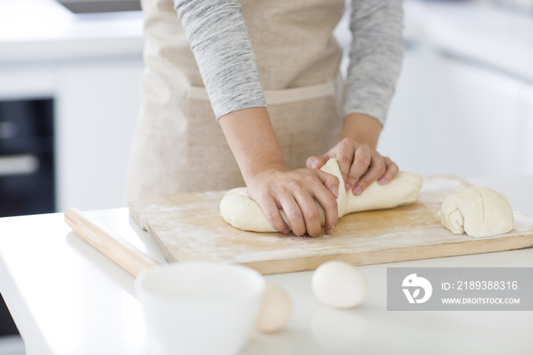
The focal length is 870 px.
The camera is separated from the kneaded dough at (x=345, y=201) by 47.4 inches.
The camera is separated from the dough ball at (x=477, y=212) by 43.9 inches.
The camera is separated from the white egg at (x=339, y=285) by 36.7 inches.
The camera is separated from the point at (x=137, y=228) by 46.6 inches.
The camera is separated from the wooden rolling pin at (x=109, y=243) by 41.3 inches.
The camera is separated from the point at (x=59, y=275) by 40.3 inches.
